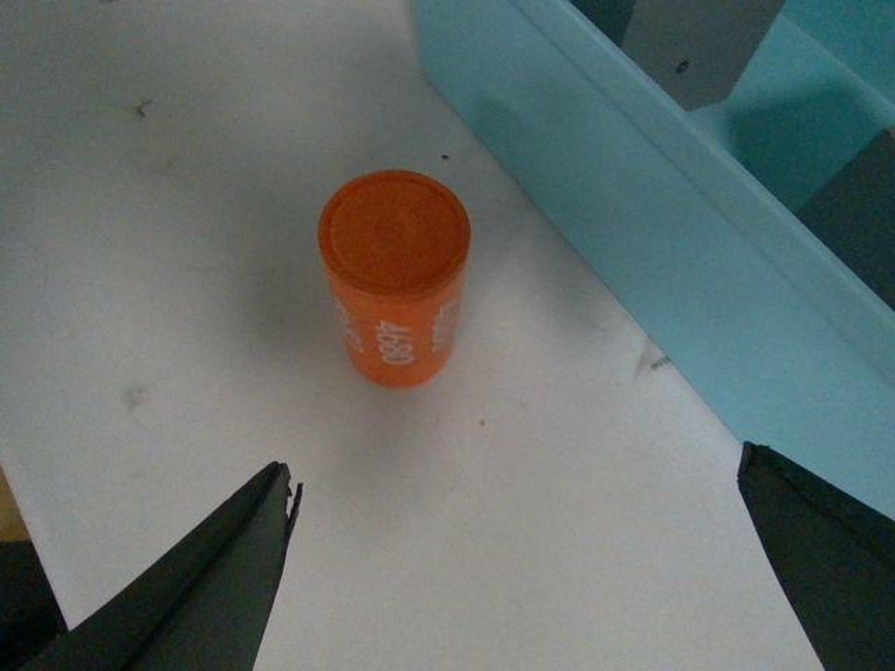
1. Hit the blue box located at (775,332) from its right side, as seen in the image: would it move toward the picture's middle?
Yes.
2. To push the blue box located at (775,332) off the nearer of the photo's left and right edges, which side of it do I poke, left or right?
Left.
